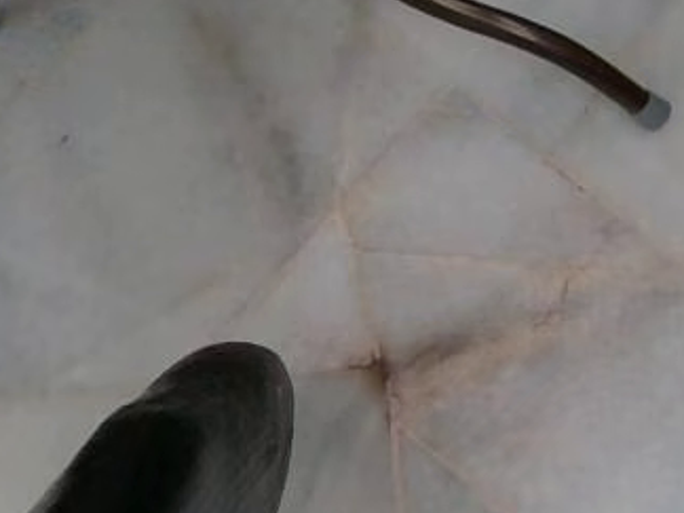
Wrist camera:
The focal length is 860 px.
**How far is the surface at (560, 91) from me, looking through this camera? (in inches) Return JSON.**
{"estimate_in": 27.4}

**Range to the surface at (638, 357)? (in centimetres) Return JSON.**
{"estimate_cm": 62.5}

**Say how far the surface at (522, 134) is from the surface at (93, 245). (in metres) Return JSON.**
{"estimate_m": 0.378}

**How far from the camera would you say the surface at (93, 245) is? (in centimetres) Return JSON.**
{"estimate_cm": 77.0}

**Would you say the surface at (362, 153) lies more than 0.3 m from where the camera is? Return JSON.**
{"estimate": true}

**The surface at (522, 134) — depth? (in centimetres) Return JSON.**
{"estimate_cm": 69.4}

